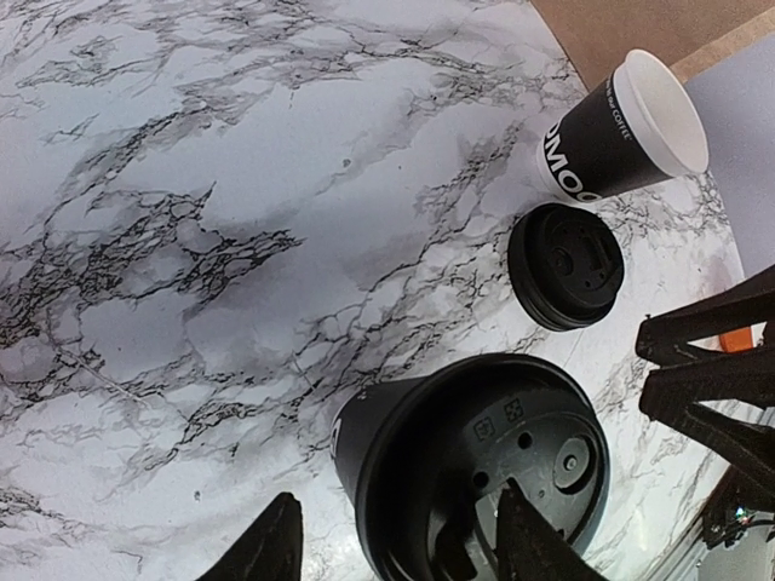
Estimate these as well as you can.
Which lateral side of the black lid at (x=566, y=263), as seen in the photo, are the fingertips on? Answer: left
If the robot's other arm moved the cup into line with this gripper, toward which side of the image would it move it? Answer: left
Direction in the image for moving the black lid to the cup? Answer up or down. Answer: up
